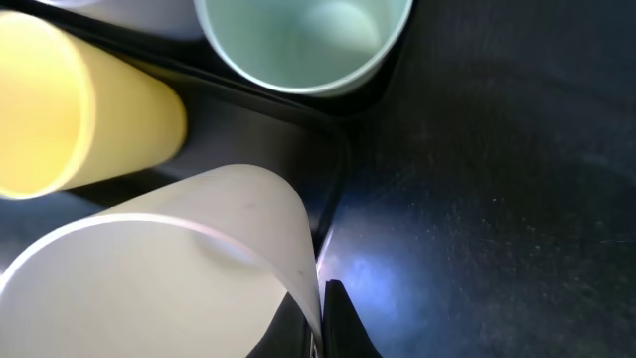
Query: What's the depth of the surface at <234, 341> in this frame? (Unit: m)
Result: around 0.11 m
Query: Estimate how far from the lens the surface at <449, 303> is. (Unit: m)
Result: around 0.18 m
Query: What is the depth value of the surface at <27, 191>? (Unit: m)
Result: around 0.13 m
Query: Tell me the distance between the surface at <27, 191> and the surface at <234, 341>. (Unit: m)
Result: around 0.10 m
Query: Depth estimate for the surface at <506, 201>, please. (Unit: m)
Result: around 0.17 m
